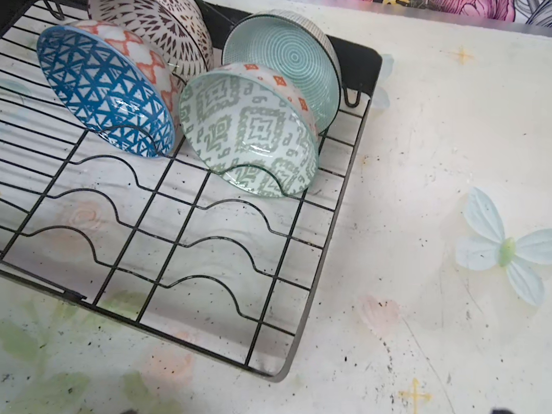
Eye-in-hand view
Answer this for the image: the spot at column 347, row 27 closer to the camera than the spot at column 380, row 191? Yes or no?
no
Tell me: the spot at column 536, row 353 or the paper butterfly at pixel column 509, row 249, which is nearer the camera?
Measured from the camera, the closer of the spot at column 536, row 353 and the paper butterfly at pixel column 509, row 249 is the spot at column 536, row 353.
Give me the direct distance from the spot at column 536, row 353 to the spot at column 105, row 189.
The distance separating the spot at column 536, row 353 and the spot at column 105, row 189 is roughly 16.3 inches.
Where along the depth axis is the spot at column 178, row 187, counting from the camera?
The depth of the spot at column 178, row 187 is 13.8 inches.
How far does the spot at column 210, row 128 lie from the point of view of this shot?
The depth of the spot at column 210, row 128 is 12.9 inches.
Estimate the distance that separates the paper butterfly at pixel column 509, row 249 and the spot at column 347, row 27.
Measured point to point, the paper butterfly at pixel column 509, row 249 and the spot at column 347, row 27 are 12.3 inches apart.
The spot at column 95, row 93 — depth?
From where the picture was taken, the spot at column 95, row 93 is about 14.1 inches away.
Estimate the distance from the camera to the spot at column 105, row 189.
Relative to the camera, the spot at column 105, row 189 sits at a depth of 14.1 inches.
